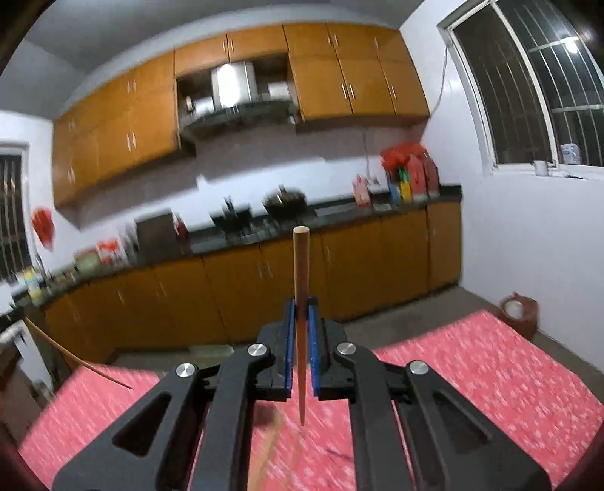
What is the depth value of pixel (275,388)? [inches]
2.5in
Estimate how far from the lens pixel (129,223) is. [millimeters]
1700mm
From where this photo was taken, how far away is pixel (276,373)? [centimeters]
7.0cm
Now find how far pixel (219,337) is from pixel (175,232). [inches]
38.2in
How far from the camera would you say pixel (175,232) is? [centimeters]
181.7cm
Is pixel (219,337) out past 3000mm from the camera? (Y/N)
N
